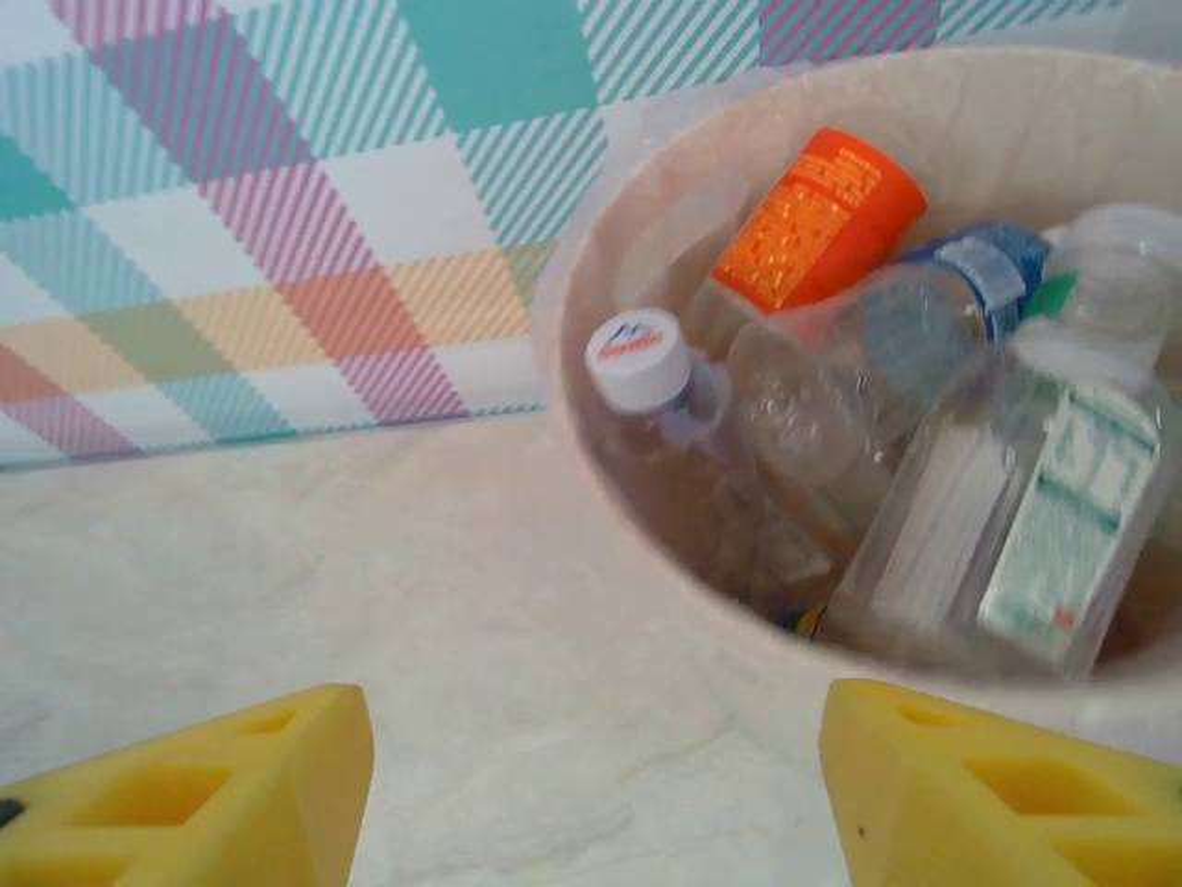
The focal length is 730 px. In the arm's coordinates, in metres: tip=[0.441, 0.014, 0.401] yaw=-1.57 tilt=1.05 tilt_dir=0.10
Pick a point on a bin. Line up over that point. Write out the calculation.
Bin: at (961, 111)
Where the gripper would land: (712, 875)
Error right in the image ≈ 0.142 m
Error up in the image ≈ 0.266 m
Image right, in the arm's axes = (cos(yaw), sin(yaw)) = (cos(-1.57), sin(-1.57)) = (0.001, -1.000)
Image up, in the arm's axes = (-sin(yaw), cos(yaw)) = (1.000, 0.001)
Move = error right × image right + error up × image up = 0.142 × (0.001, -1.000) + 0.266 × (1.000, 0.001) = (0.266, -0.142) m
Target = tip + move = (0.441, 0.014) + (0.266, -0.142) = (0.707, -0.128) m
Length of the move = √(0.266² + (-0.142)²) = 0.302 m
Lined up before moving (within 0.02 m)? 0.302 ≥ 0.02, so no
